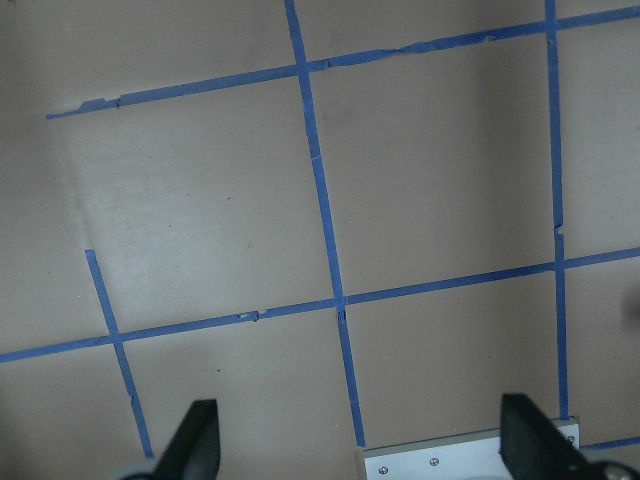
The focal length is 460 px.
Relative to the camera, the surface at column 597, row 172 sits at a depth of 47 cm.
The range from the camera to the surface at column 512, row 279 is 50 cm.
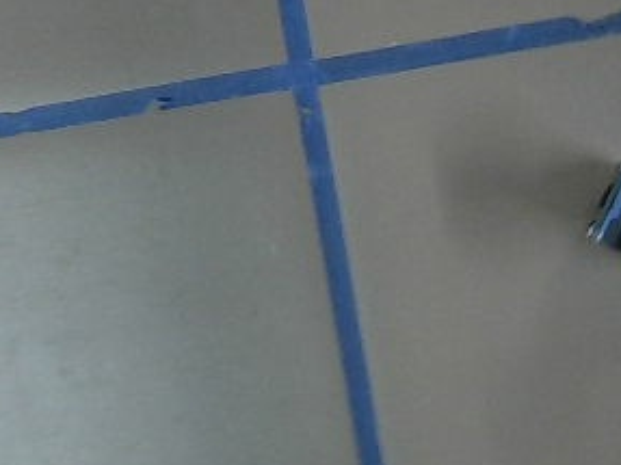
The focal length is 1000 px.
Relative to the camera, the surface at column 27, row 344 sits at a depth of 42 cm.
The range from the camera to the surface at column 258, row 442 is 42 cm.
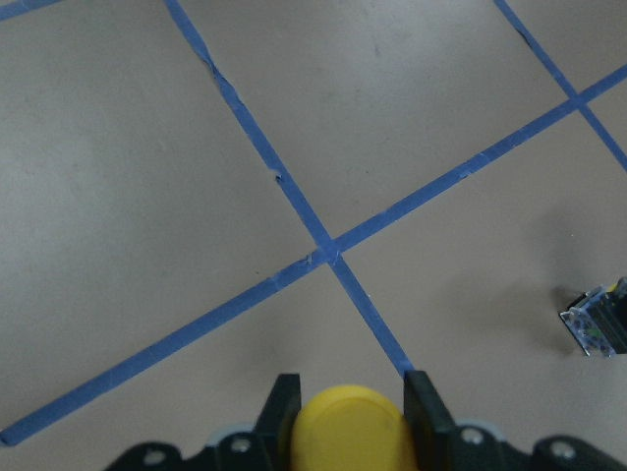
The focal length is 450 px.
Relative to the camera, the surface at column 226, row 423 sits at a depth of 25 cm.
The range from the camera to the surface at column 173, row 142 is 29 cm.
